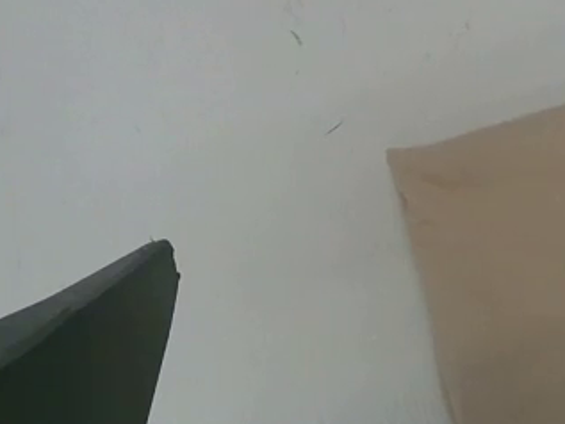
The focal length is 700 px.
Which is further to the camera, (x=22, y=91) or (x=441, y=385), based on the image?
(x=22, y=91)

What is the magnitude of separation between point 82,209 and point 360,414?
0.221 m

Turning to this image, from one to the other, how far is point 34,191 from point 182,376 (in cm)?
17.2

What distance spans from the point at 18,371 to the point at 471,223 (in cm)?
28.1

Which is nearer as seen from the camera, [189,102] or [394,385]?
[394,385]

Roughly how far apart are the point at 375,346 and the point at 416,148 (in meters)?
0.107

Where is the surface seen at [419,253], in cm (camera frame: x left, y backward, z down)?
(-7.0, -34.9, 2.1)

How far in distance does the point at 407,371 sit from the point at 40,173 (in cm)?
28.0

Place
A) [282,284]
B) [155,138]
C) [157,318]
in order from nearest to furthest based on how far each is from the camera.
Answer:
[157,318] → [282,284] → [155,138]

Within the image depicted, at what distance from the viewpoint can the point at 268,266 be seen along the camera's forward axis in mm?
389

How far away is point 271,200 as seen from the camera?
401mm

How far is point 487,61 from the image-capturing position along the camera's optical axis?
371 millimetres

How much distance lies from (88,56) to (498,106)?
28.8cm

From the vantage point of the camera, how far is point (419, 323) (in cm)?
34.3

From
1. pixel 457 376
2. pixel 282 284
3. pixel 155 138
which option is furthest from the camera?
pixel 155 138

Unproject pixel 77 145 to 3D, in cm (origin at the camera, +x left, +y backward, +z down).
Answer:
(13.3, -47.1, -4.5)

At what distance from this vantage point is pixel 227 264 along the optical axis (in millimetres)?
400

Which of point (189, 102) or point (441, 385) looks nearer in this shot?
point (441, 385)

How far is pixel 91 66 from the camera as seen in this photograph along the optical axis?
0.488m

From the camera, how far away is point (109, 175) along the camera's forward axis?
45.2 cm

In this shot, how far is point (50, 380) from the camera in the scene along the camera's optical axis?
0.325 ft

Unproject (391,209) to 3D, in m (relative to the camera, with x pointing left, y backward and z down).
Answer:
(-0.058, -0.368, -0.002)

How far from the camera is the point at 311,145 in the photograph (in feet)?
1.316
